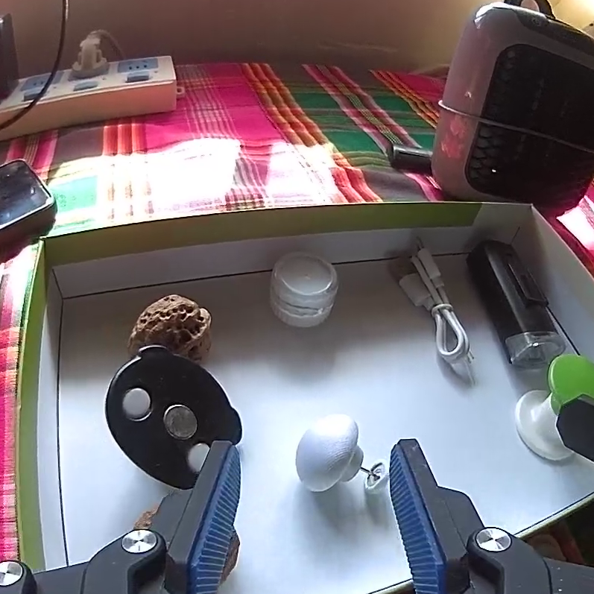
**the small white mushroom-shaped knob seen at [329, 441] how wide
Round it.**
About 2 cm.

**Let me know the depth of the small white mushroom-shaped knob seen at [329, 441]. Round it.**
13 cm or so.

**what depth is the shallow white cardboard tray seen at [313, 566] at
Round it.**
Roughly 13 cm from the viewpoint.

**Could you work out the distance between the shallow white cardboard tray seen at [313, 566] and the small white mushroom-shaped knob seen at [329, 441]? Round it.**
approx 4 cm

